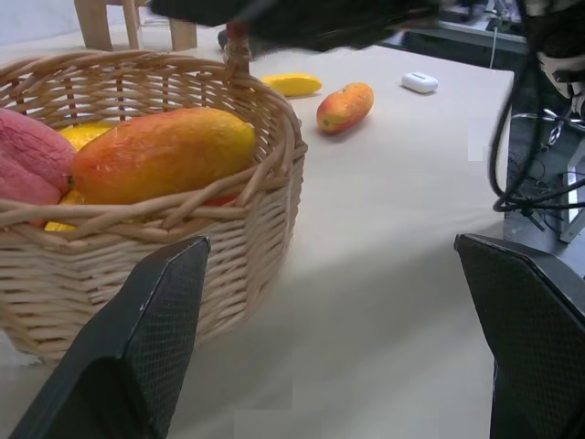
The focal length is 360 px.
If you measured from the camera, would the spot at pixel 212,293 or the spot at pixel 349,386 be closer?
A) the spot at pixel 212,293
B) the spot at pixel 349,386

A)

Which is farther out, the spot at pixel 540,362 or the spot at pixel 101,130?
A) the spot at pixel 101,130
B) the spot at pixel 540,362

A)

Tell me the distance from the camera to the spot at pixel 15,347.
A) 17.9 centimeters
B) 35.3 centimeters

A)

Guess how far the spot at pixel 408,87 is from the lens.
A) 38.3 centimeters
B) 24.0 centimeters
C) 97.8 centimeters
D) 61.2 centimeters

D)

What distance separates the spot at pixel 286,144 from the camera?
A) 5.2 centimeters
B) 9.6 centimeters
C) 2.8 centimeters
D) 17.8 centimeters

D)

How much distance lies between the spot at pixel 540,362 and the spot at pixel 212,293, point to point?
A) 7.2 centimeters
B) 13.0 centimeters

B)

